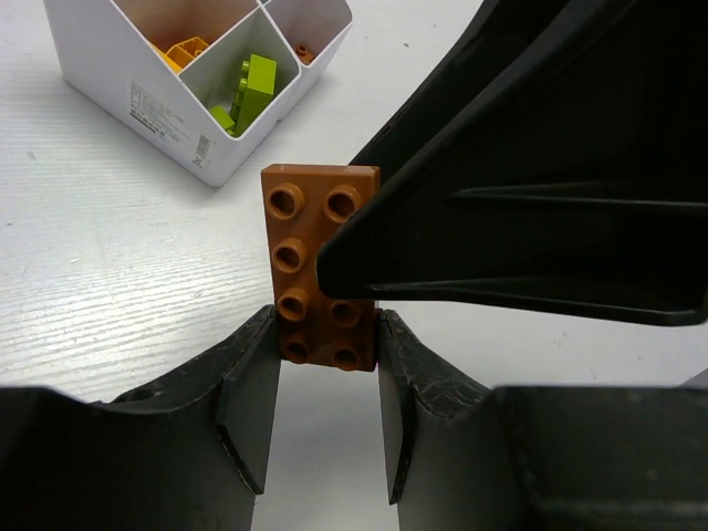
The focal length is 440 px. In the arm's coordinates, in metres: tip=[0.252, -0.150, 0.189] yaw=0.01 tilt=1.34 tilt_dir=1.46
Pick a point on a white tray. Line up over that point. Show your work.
White tray: at (108, 60)
Where the gripper would land: (330, 318)
Gap right in the picture: about -0.107 m
Gap up in the picture: about 0.188 m
Picture right, in the arm's axes = (cos(yaw), sin(yaw)) = (cos(0.01), sin(0.01)) = (1.000, 0.010)
Picture up, in the arm's axes = (-sin(yaw), cos(yaw)) = (-0.010, 1.000)
Move = gap right * picture right + gap up * picture up = -0.107 * (1.000, 0.010) + 0.188 * (-0.010, 1.000) = (-0.109, 0.187) m
Target = tip + move = (0.252, -0.150) + (-0.109, 0.187) = (0.143, 0.037) m
Distance to move = sqrt((-0.109)^2 + 0.187^2) = 0.216 m
Lined up before the move (within 0.02 m)? 0.216 >= 0.02, so no
